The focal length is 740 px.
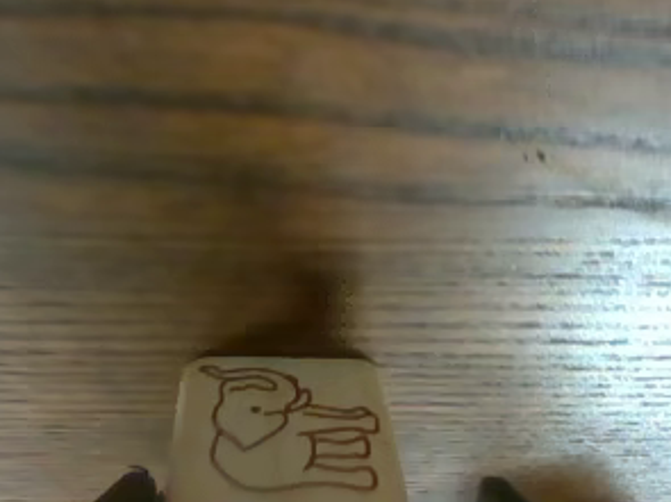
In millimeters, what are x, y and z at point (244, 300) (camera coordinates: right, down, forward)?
(-13, 7, 108)

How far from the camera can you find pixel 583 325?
0.381 feet

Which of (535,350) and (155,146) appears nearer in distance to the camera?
(155,146)

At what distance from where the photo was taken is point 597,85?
0.320 ft

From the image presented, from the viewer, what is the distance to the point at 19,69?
0.090 metres

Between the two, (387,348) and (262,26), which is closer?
(262,26)

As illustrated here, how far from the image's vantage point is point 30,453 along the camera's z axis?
0.118m

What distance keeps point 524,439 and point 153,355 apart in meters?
0.063

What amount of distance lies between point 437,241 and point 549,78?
2.7cm

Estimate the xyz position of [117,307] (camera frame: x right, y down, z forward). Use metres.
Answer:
(-0.032, 0.008, 0.107)

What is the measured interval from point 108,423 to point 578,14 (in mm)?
91

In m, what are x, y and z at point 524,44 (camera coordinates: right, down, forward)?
(0.024, -0.026, 0.094)

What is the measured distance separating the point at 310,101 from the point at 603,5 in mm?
39

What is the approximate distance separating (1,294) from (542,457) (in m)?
0.092

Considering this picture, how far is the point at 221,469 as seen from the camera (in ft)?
0.301

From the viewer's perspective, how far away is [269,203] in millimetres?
101

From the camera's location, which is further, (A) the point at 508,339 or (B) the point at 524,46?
(A) the point at 508,339

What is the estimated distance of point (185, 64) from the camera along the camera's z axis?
0.091 metres

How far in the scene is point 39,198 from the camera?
0.098m

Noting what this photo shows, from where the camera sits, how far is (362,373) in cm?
11.0
